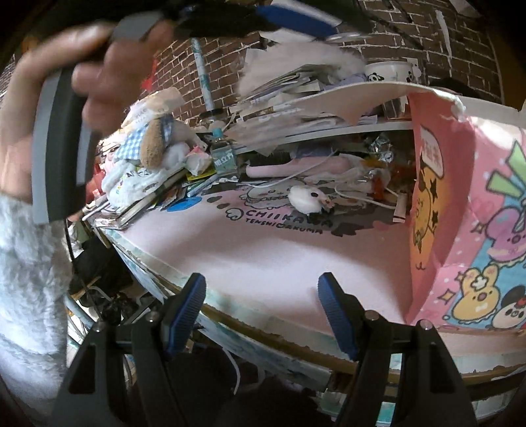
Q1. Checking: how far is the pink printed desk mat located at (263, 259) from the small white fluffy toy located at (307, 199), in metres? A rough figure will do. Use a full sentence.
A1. The distance from the pink printed desk mat to the small white fluffy toy is 0.09m.

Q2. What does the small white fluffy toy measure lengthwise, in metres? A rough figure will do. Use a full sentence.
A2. Physically, the small white fluffy toy is about 0.06m in length.

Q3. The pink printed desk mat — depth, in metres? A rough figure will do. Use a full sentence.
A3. From the lens, the pink printed desk mat is about 0.20m away.

